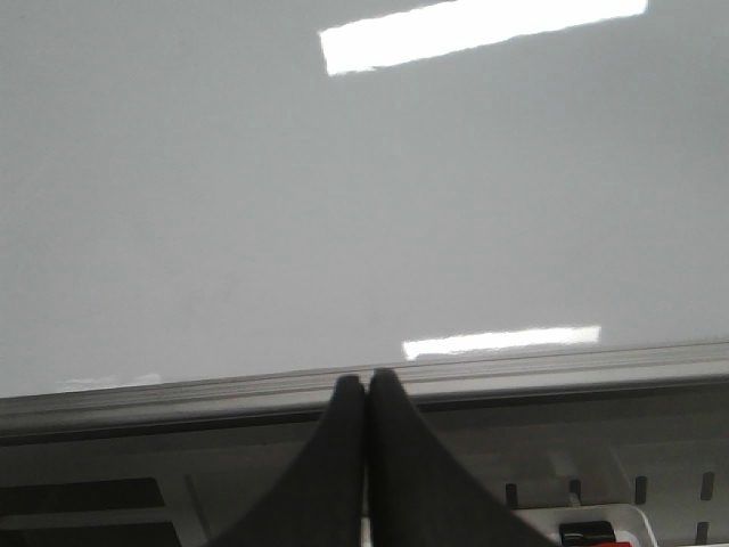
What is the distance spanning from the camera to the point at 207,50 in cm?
33.8

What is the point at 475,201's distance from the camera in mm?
300

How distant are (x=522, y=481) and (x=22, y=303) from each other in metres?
0.324

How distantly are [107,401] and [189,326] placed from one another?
6.0cm

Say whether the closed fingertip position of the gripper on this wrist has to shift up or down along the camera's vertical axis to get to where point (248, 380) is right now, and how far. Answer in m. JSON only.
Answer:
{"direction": "down", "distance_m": 0.032}

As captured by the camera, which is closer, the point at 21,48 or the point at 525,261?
the point at 525,261

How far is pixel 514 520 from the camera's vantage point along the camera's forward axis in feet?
0.216

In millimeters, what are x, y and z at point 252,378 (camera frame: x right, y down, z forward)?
(-63, 63, 302)

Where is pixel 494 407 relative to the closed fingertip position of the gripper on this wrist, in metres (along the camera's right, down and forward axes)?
(0.064, 0.043, 0.171)

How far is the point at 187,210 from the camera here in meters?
0.324

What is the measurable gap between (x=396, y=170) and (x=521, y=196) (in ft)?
0.224

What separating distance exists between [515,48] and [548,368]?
0.172m

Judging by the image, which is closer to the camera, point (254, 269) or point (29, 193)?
point (254, 269)

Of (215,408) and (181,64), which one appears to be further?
(181,64)

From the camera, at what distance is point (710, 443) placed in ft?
1.082

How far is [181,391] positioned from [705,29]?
0.337m

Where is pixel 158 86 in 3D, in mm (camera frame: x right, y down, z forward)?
(-127, -106, 340)

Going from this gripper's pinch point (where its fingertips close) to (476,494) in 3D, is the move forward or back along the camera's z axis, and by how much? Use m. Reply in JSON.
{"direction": "back", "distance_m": 0.046}

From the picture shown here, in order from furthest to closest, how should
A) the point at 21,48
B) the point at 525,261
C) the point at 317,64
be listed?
the point at 21,48, the point at 317,64, the point at 525,261

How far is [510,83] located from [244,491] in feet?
1.001

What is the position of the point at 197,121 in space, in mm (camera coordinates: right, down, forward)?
(-102, -83, 333)

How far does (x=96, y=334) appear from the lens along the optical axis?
0.320 m

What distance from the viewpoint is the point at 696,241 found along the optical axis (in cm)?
27.9

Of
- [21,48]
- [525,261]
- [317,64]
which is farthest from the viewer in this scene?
[21,48]

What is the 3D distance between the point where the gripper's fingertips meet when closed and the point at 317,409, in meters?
0.182

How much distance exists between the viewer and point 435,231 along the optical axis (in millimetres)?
300

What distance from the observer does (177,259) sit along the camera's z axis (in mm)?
320
